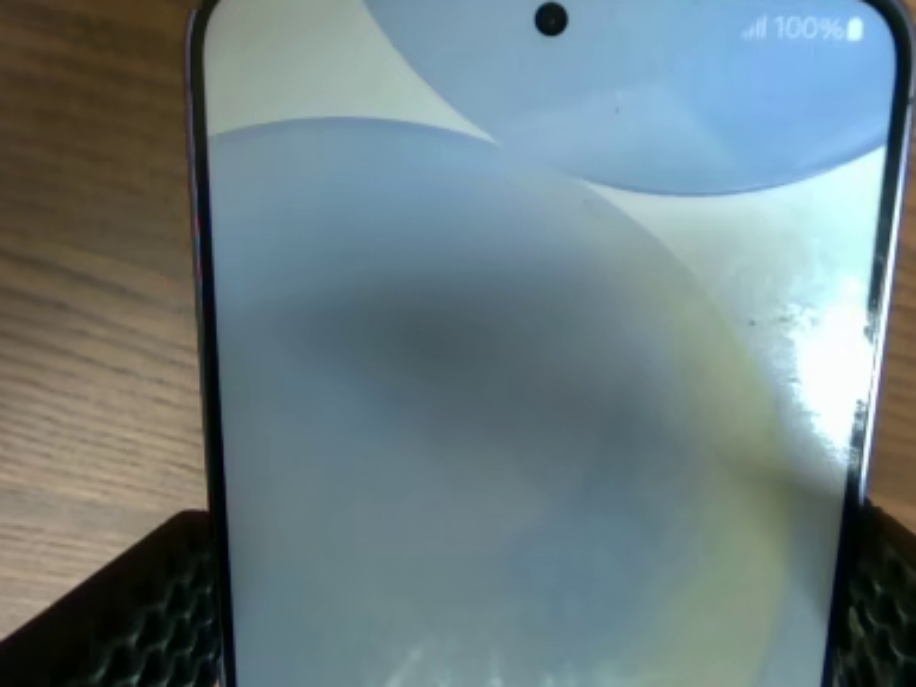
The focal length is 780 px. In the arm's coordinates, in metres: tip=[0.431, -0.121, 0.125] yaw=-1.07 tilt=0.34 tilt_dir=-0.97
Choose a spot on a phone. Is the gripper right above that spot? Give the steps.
Phone: pixel (546, 181)
Going straight down, the gripper lands at: (501, 559)
Error right in the image ≈ 0.007 m
Error up in the image ≈ 0.046 m
Image right, in the arm's axes = (cos(yaw), sin(yaw)) = (cos(-1.07), sin(-1.07)) = (0.480, -0.877)
Image up, in the arm's axes = (-sin(yaw), cos(yaw)) = (0.877, 0.480)
Move = error right · image right + error up · image up = 0.007 · (0.480, -0.877) + 0.046 · (0.877, 0.480) = (0.044, 0.016) m
Goal = tip + move = (0.431, -0.121) + (0.044, 0.016) = (0.475, -0.105) m
Distance to move = √(0.044² + 0.016²) = 0.047 m
Lined up (within 0.02 m)? 0.047 ≥ 0.02, so no
